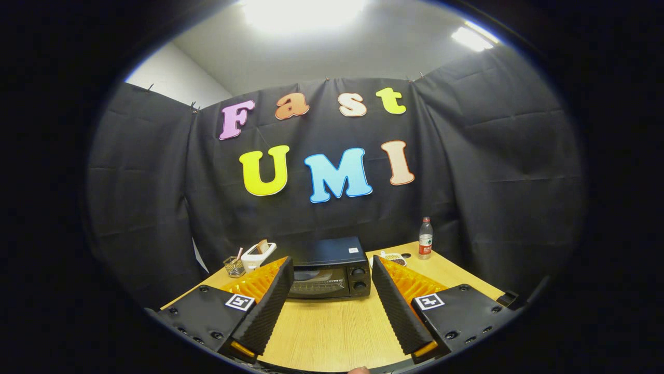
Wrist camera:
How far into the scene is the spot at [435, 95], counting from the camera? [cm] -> 84.0 centimeters.
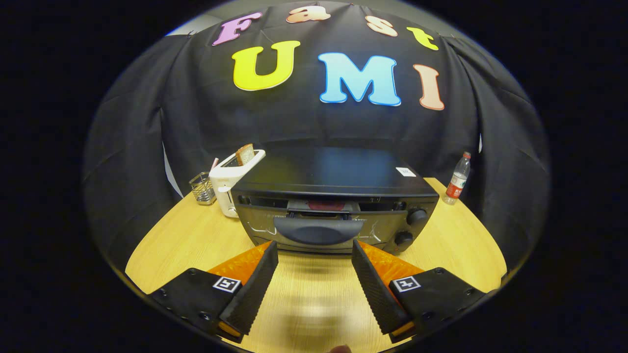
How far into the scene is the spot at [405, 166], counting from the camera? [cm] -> 28.9 centimeters.
